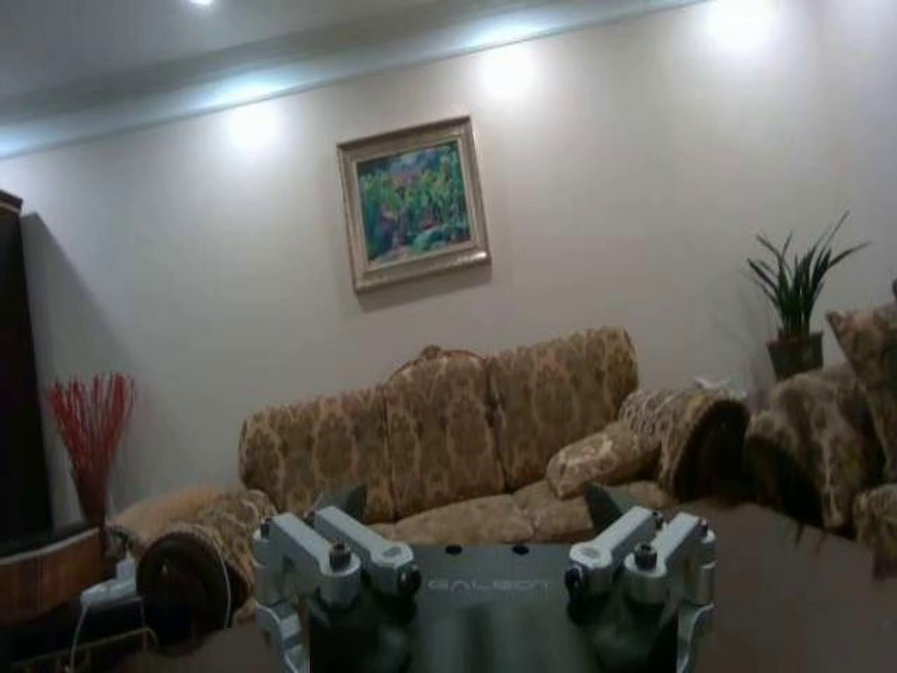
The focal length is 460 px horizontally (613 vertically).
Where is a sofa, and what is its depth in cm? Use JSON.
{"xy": [463, 435], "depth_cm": 226.4}
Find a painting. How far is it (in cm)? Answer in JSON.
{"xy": [414, 199], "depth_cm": 266.7}
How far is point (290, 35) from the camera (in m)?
2.68
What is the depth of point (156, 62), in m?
2.62
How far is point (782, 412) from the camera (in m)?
1.49
